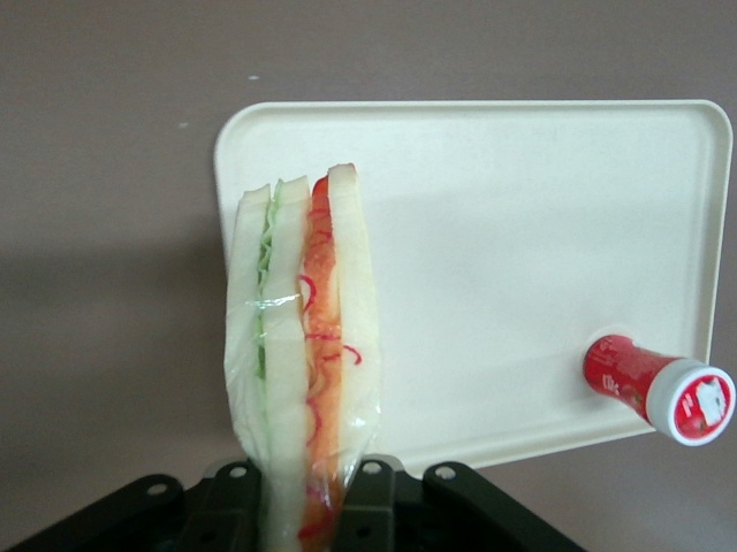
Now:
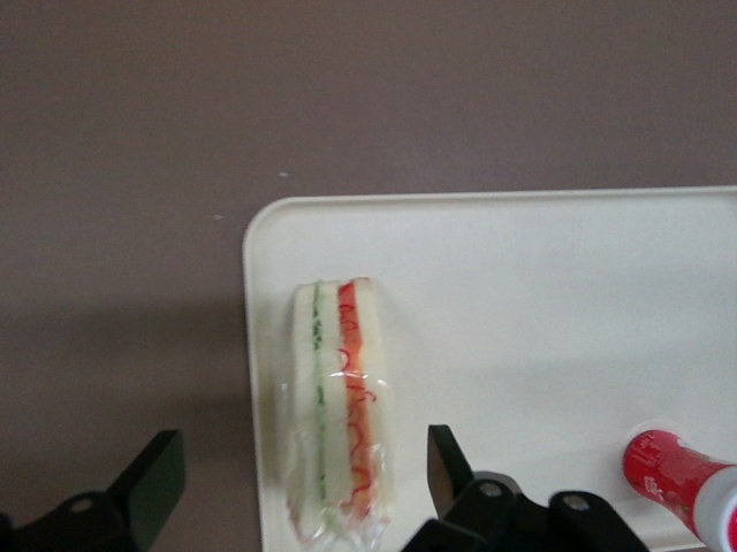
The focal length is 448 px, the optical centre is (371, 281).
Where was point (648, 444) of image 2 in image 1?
[607, 347]
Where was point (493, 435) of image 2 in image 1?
[468, 344]
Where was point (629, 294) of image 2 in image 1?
[597, 207]
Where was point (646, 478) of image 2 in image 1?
[604, 377]
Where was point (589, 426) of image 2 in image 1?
[555, 332]
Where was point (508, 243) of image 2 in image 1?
[486, 155]
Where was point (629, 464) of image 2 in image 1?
[589, 365]
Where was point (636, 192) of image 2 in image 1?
[609, 104]
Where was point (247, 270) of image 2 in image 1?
[219, 183]
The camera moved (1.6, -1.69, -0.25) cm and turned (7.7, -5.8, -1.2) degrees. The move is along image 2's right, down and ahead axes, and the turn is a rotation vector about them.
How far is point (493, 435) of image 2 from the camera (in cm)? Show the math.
In image 1: (468, 344)
Lens distortion: small
Corrected for the turn = (468, 344) rotated by (-7.7, 5.8, 1.2) degrees = (518, 412)
Shift in x = 518 − 493 = 25 px
Pixels from centre = 518 − 371 = 147 px
Depth = (focal length × move right − pixels from centre × move ahead) / shift = (448 × 1.6 − 147 × (-0.25)) / 25 = (716.8 − (-36.75)) / 25 = 753.55 / 25 = 30.1 cm
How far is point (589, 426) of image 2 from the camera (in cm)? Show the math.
In image 1: (555, 332)
Lens distortion: small
Corrected for the turn = (555, 332) rotated by (-7.7, 5.8, 1.2) degrees = (614, 403)
Shift in x = 614 − 589 = 25 px
Pixels from centre = 614 − 371 = 243 px
Depth = (focal length × move right − pixels from centre × move ahead) / shift = (448 × 1.6 − 243 × (-0.25)) / 25 = (716.8 − (-60.75)) / 25 = 777.55 / 25 = 31.1 cm
